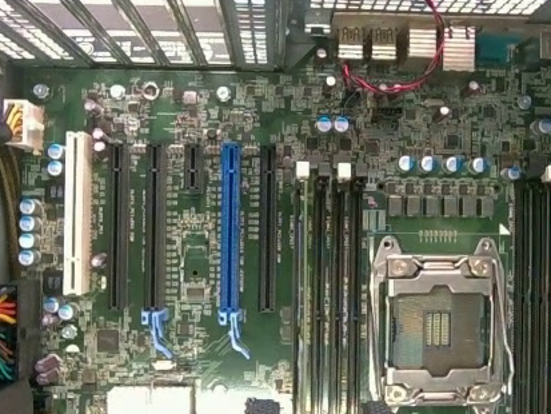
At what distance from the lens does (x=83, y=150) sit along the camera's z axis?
28.2cm

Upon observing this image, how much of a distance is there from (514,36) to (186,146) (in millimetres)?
189

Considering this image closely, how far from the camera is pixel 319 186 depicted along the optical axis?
28.4 centimetres

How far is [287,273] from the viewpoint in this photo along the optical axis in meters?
0.29

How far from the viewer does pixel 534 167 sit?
282 mm

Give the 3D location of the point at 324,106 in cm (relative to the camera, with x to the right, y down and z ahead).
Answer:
(2.8, -5.7, 29.8)

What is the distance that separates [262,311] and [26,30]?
0.18 m

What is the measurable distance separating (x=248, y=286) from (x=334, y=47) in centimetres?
14.2

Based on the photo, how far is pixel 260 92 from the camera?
0.978 feet

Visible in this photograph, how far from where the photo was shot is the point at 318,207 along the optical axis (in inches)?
11.53

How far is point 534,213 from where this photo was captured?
29.3 cm

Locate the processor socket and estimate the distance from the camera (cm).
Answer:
[440, 321], 29.0 cm

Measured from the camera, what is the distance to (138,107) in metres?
0.30

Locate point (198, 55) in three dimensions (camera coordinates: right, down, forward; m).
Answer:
(-0.040, -0.079, 0.277)

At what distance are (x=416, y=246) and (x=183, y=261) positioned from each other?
5.17 inches
